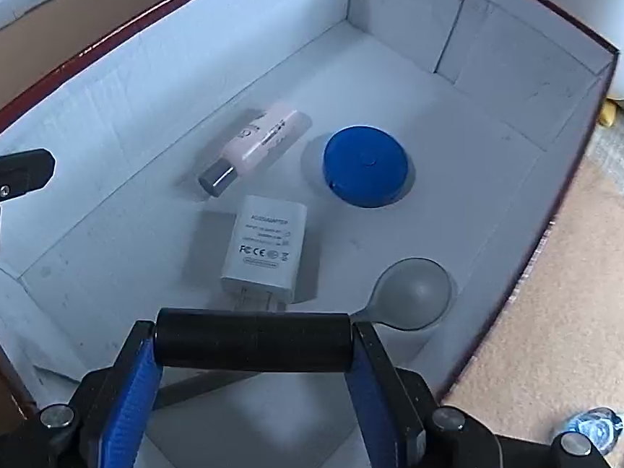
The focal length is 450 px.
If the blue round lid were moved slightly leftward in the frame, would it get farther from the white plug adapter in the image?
no
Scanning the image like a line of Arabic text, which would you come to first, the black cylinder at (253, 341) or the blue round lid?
the blue round lid
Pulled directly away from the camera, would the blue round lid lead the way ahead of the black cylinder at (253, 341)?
yes
